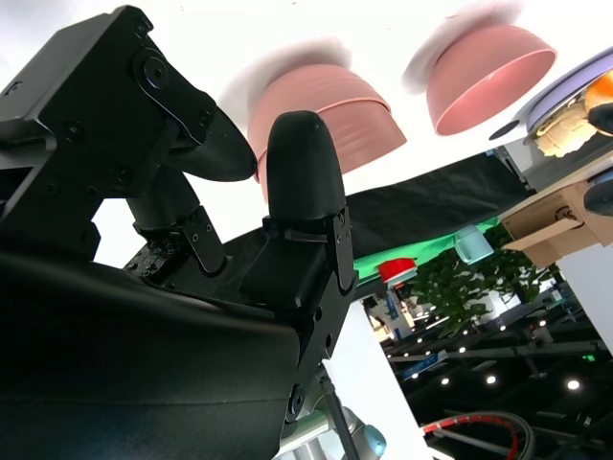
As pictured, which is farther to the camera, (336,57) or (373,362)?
(373,362)

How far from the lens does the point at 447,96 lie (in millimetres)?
344

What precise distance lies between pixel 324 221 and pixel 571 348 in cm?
565.9

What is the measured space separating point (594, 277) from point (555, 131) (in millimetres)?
2059

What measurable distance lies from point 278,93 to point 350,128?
0.062 m

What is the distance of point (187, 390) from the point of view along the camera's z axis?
0.068 metres

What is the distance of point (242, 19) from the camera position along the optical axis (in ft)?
0.751

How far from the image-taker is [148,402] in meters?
0.063

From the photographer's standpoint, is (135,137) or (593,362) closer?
(135,137)

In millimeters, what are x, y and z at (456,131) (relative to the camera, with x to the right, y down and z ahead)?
(156, -107, 399)

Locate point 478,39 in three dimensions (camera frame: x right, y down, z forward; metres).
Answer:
(0.148, -0.169, 0.327)

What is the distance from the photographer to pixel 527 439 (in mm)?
3929

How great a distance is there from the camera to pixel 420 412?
5262 mm

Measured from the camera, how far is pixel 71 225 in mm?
66

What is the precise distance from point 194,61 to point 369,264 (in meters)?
0.808

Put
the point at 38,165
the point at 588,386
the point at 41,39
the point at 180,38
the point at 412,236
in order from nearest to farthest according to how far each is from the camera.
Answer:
the point at 38,165 < the point at 41,39 < the point at 180,38 < the point at 412,236 < the point at 588,386

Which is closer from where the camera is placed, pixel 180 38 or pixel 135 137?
pixel 135 137

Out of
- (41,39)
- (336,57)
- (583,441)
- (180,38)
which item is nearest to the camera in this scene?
(41,39)

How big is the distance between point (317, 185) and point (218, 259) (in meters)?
0.047

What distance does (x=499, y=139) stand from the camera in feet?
2.410

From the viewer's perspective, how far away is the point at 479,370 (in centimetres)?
508.3

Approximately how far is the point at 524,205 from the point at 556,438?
320.0cm

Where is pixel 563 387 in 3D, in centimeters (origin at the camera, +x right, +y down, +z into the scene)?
(298.7, 181.9, 437.9)
